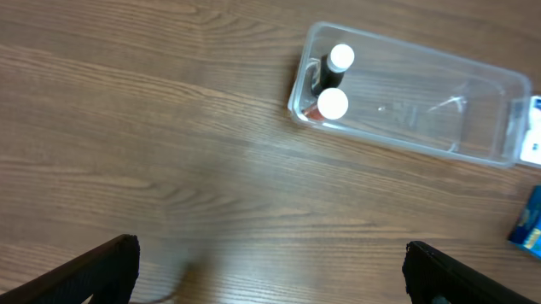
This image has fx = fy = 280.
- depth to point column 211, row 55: 0.439 meters.
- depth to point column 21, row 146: 0.409 meters.
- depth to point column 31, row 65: 0.413 meters.
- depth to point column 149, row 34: 0.431 meters.
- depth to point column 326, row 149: 0.452 meters.
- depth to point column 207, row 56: 0.438 meters.
